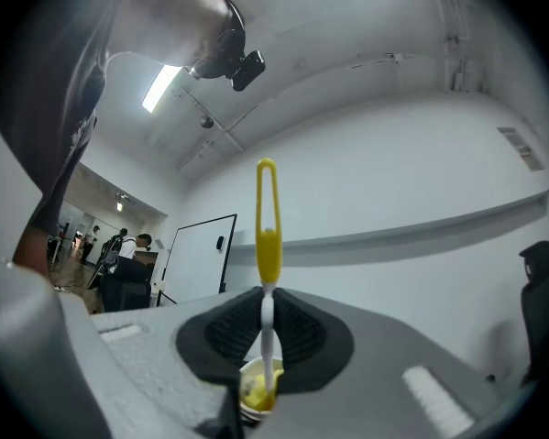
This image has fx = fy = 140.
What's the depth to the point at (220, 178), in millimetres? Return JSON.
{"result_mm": 2079}

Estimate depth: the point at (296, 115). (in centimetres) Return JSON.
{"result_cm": 158.7}

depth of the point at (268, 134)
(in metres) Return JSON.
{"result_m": 1.868}

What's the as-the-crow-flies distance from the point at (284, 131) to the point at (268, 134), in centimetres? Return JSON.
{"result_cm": 27.5}

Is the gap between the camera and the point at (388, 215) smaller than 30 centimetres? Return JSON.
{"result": false}

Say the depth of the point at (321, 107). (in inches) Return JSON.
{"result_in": 56.9}

